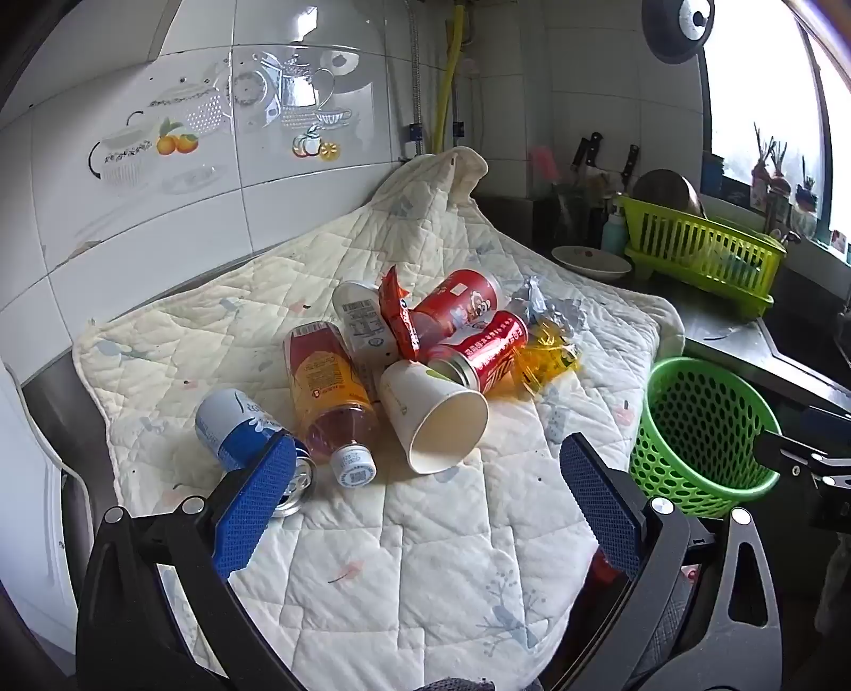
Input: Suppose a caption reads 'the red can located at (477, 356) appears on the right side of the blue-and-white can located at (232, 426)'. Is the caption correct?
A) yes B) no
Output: A
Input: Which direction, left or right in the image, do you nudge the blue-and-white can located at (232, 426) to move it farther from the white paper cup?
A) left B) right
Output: A
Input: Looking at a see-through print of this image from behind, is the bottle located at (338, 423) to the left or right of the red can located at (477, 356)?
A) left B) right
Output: B
